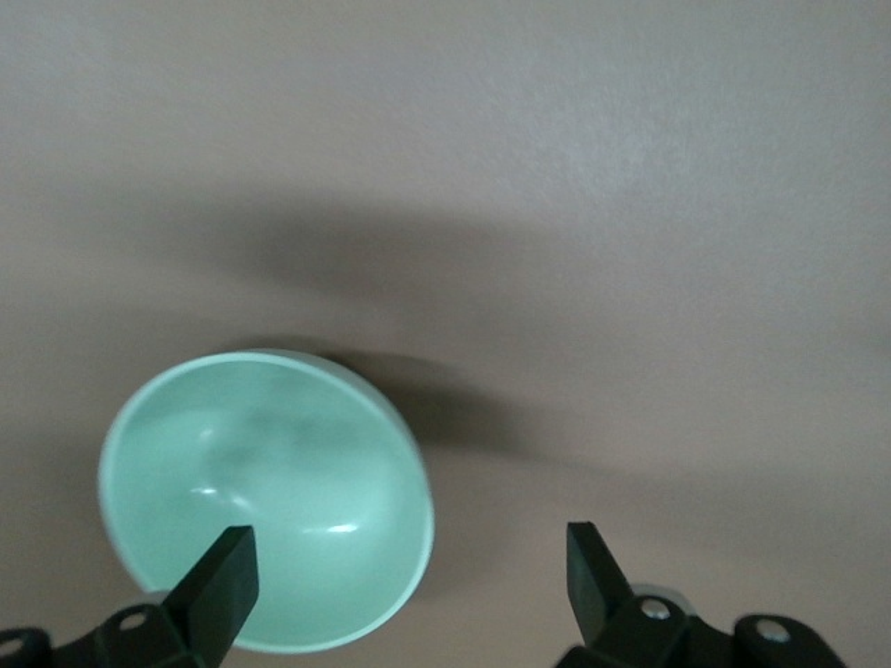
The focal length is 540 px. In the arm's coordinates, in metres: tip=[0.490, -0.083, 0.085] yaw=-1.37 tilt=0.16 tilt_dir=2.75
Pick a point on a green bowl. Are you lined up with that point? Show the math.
Green bowl: pixel (276, 441)
Going straight down, the gripper lands at: (441, 415)
Error right in the image: about -0.079 m
Error up in the image: about -0.014 m
Image right, in the arm's axes = (cos(yaw), sin(yaw)) = (cos(-1.37), sin(-1.37)) = (0.199, -0.980)
Image up, in the arm's axes = (-sin(yaw), cos(yaw)) = (0.980, 0.199)
Move = error right * image right + error up * image up = -0.079 * (0.199, -0.980) + (-0.014) * (0.980, 0.199) = (-0.029, 0.075) m
Target = tip + move = (0.490, -0.083) + (-0.029, 0.075) = (0.461, -0.008) m
Distance to move = sqrt((-0.029)^2 + 0.075^2) = 0.080 m
Lined up (within 0.02 m)? 0.080 >= 0.02, so no
